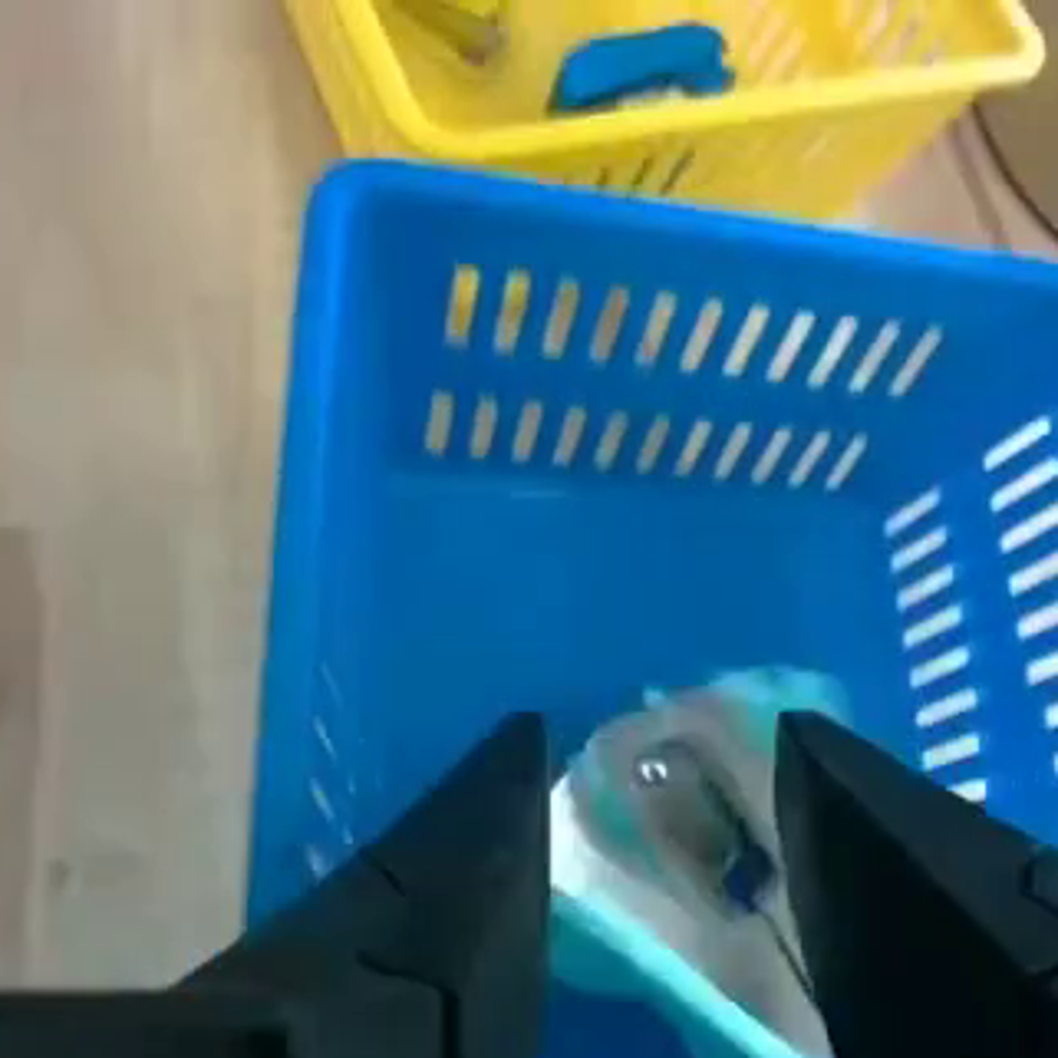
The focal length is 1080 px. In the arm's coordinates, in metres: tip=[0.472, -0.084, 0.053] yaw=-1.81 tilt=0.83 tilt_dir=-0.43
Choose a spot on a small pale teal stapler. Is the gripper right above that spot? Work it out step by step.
Small pale teal stapler: pixel (664, 809)
Where the gripper would land: (615, 840)
Offset right in the image ≈ 0.007 m
Offset up in the image ≈ 0.005 m
Image right, in the arm's axes = (cos(yaw), sin(yaw)) = (cos(-1.81), sin(-1.81)) = (-0.237, -0.972)
Image up, in the arm's axes = (-sin(yaw), cos(yaw)) = (0.972, -0.237)
Move = offset right × image right + offset up × image up = 0.007 × (-0.237, -0.972) + 0.005 × (0.972, -0.237) = (0.003, -0.008) m
Goal = tip + move = (0.472, -0.084) + (0.003, -0.008) = (0.475, -0.092) m
Length of the move = √(0.003² + (-0.008)²) = 0.009 m
Lined up (within 0.02 m)? 0.009 < 0.02, so yes
